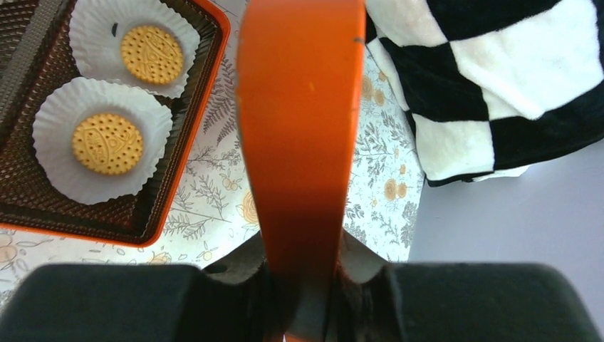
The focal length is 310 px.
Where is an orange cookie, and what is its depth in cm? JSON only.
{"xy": [107, 139], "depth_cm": 23.7}
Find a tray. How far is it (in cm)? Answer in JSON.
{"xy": [122, 221], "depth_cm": 24.7}
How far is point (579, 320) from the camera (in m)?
0.030
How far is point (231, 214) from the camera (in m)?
0.330
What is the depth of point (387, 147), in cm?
53.6
